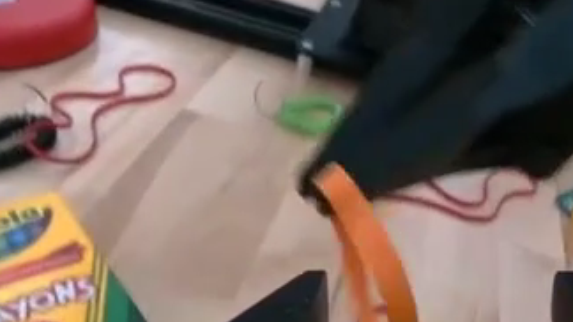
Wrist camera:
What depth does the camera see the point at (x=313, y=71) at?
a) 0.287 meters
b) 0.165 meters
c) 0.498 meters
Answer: c)
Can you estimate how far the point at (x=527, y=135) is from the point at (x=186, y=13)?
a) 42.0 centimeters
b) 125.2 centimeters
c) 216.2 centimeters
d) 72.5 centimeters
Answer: a)
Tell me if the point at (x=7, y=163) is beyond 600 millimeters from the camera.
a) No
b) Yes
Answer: a)
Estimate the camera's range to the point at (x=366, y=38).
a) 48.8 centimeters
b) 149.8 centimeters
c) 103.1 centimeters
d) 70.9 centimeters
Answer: a)
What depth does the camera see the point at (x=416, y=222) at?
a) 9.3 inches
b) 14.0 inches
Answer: b)
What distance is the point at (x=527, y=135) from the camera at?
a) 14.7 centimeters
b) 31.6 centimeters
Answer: a)
